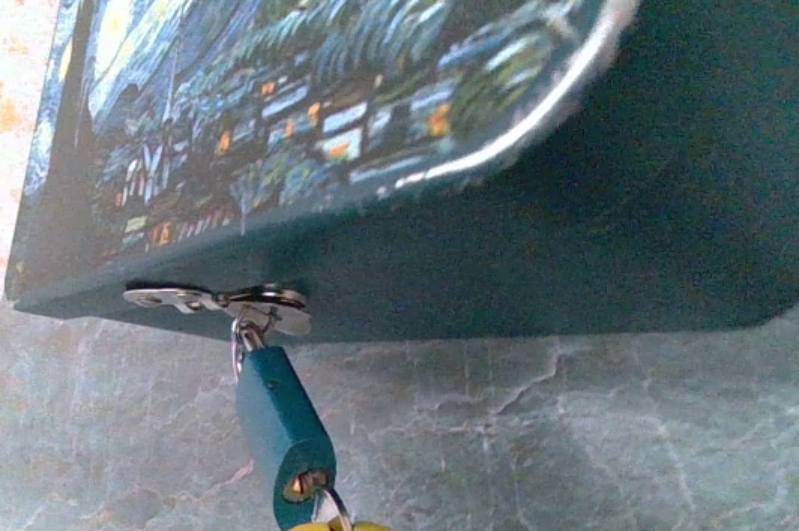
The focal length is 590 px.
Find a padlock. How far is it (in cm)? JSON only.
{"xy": [290, 444], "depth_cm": 9.3}
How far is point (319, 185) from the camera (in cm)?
6.1
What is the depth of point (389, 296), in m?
0.095
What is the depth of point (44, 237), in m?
0.138
